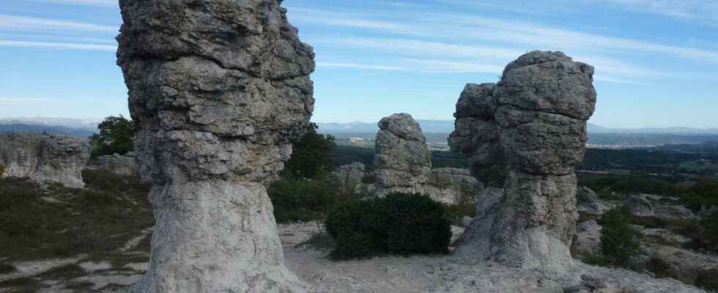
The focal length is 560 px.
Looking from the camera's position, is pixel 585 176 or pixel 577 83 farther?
pixel 585 176

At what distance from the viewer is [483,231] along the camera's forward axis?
14.4m

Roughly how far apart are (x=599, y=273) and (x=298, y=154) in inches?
1326

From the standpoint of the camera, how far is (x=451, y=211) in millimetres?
24859

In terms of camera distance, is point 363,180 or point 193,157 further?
point 363,180

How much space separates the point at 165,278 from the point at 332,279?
3882 millimetres

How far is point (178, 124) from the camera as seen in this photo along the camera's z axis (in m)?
9.22

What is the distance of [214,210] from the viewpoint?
9.44 meters

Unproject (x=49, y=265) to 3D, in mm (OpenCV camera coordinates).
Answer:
(-8474, 3259, 15312)

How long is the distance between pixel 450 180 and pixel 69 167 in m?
20.5

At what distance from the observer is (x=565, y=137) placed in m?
12.5

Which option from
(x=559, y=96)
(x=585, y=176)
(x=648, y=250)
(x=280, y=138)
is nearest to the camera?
(x=280, y=138)

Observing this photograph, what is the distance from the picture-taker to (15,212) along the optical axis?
2006 centimetres

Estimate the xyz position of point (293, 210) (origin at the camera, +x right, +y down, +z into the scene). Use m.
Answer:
(-3.07, 3.00, 26.19)

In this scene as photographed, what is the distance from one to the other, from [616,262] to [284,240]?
34.7 feet

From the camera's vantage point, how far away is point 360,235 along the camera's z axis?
14.4 m

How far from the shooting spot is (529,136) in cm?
1268

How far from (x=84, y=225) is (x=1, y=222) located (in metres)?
2.69

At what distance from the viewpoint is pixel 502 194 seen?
13898mm

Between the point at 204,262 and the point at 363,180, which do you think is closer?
the point at 204,262

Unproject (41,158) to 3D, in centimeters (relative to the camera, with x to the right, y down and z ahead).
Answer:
(-1497, 57, 2636)

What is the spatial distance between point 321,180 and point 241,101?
27320 mm

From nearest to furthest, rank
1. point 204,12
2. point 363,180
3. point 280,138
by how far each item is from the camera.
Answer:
1. point 204,12
2. point 280,138
3. point 363,180
